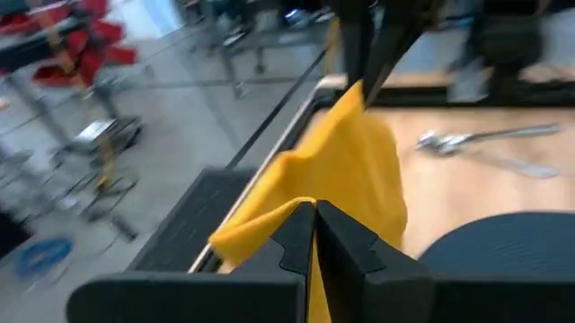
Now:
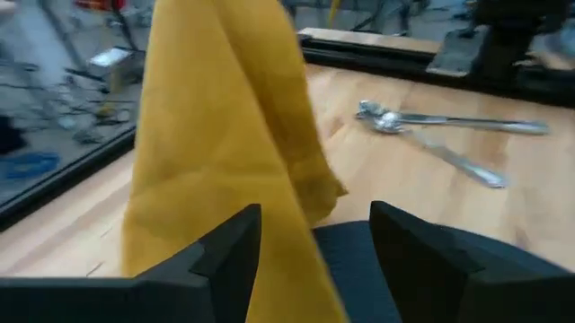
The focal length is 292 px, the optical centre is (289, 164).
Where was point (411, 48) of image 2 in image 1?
[424, 83]
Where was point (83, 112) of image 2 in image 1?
[81, 190]
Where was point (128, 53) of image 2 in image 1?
[112, 121]
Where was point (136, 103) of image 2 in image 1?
[132, 169]
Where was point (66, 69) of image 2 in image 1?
[53, 150]
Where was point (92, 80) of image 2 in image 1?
[82, 156]
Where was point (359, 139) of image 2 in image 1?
[427, 166]
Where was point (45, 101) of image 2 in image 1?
[40, 187]
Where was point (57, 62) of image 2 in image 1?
[42, 145]
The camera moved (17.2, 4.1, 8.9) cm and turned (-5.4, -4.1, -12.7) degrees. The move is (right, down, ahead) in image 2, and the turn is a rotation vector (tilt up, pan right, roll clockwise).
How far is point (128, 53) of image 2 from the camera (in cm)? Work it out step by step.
Same point in image 1: (112, 121)
Lens distortion: small
Without the rotation = (112, 121) rotated by (5.4, 4.1, 12.7) degrees = (152, 59)
Parallax in x = 152 - 128 = 24 px
Pixels from centre = 152 - 289 = -137 px
Depth = (focal length × move right - pixels from centre × move ahead) / parallax = (292 × 17.2 - (-137) × 8.9) / 24 = (5022.4 - (-1219.3)) / 24 = 6241.7 / 24 = 260.1 cm
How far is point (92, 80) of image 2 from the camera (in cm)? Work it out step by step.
Same point in image 1: (82, 156)
Lens distortion: small
Without the rotation = (82, 156) rotated by (5.4, 4.1, 12.7) degrees = (119, 88)
Parallax in x = 119 - 92 = 27 px
Pixels from centre = 119 - 289 = -170 px
Depth = (focal length × move right - pixels from centre × move ahead) / parallax = (292 × 17.2 - (-170) × 8.9) / 27 = (5022.4 - (-1513)) / 27 = 6535.4 / 27 = 242.1 cm
